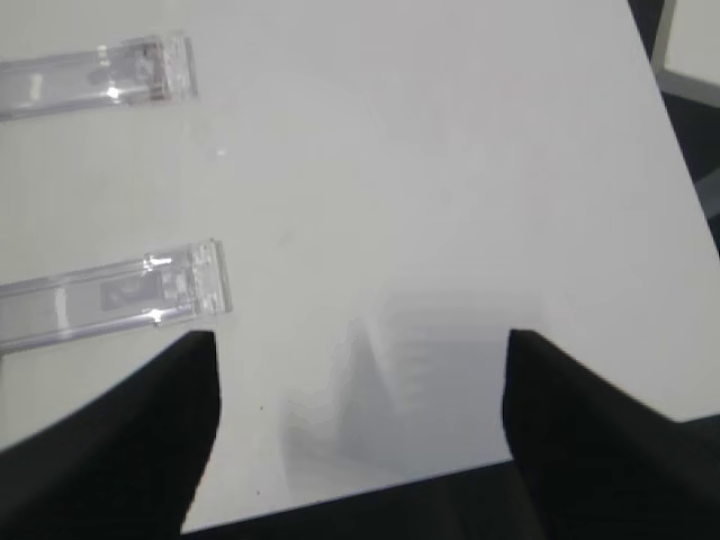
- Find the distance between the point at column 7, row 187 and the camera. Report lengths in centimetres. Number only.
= 29.0
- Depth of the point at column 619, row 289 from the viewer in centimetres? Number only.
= 30.3
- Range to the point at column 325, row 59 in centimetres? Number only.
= 32.5
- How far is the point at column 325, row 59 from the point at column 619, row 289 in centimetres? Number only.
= 21.2
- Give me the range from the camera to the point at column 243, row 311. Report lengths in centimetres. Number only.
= 28.4
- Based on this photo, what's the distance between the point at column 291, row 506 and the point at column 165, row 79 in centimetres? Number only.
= 23.8
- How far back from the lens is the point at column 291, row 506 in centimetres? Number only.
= 26.1
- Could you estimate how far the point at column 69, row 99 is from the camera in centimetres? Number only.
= 30.5
